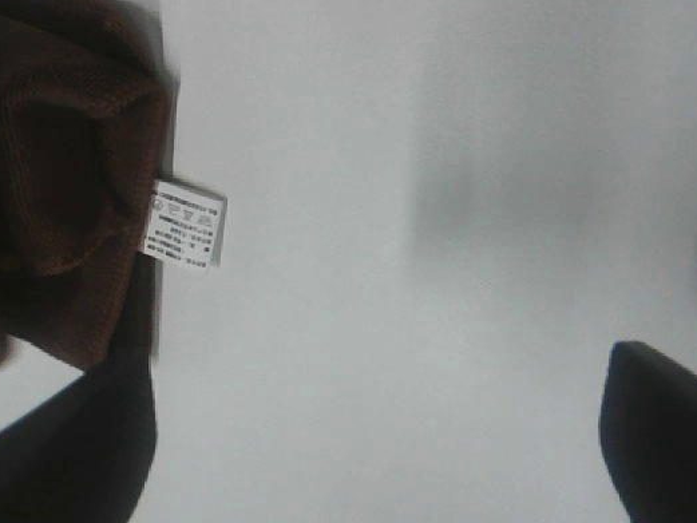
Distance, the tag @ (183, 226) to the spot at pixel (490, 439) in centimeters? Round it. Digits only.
12
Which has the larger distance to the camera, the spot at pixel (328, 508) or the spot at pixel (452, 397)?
spot at pixel (328, 508)
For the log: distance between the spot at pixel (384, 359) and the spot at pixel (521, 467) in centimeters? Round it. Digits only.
5
